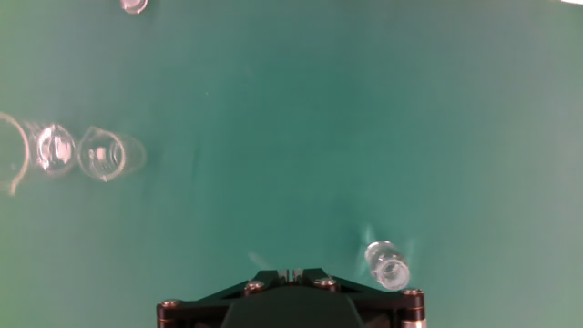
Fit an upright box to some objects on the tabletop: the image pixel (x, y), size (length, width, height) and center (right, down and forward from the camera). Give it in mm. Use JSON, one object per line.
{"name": "clear glass beaker", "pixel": [387, 265], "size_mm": [46, 43, 72], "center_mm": [119, 126, 521]}

